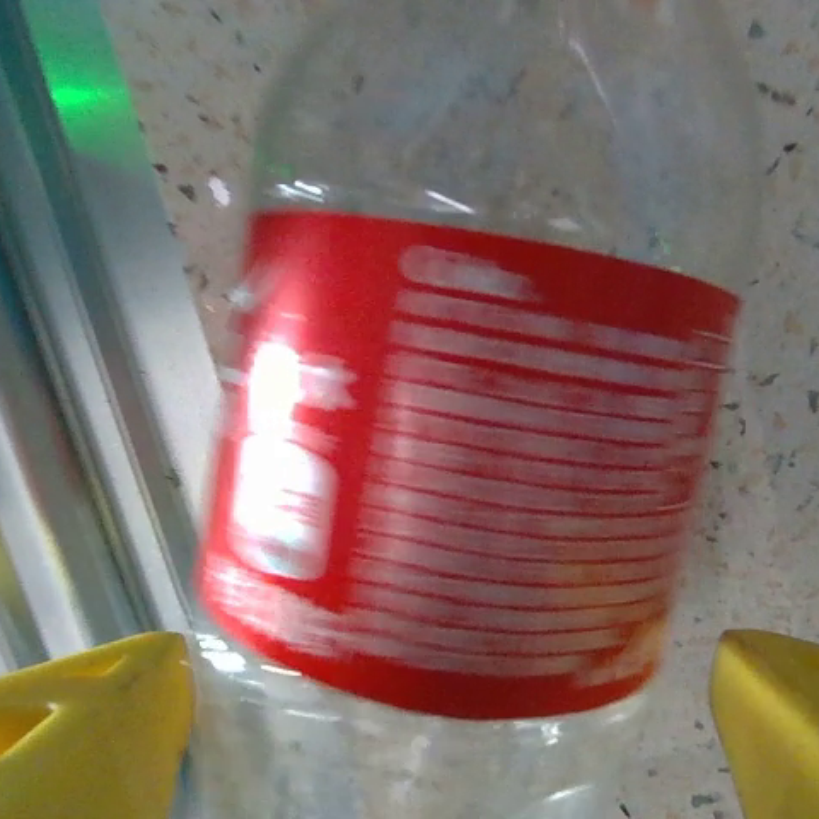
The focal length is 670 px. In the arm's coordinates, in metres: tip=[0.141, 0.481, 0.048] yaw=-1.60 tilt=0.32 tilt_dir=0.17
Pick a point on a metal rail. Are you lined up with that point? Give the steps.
Metal rail: pixel (29, 342)
Where the gripper would land: (461, 573)
Error right in the image ≈ -0.086 m
Error up in the image ≈ 0.044 m
Image right, in the arm's axes = (cos(yaw), sin(yaw)) = (cos(-1.60), sin(-1.60)) = (-0.029, -1.000)
Image up, in the arm's axes = (-sin(yaw), cos(yaw)) = (1.000, -0.029)
Move = error right * image right + error up * image up = -0.086 * (-0.029, -1.000) + 0.044 * (1.000, -0.029) = (0.046, 0.085) m
Goal = tip + move = (0.141, 0.481) + (0.046, 0.085) = (0.187, 0.566) m
Distance to move = sqrt(0.046^2 + 0.085^2) = 0.097 m
Lined up (within 0.02 m)? 0.097 >= 0.02, so no
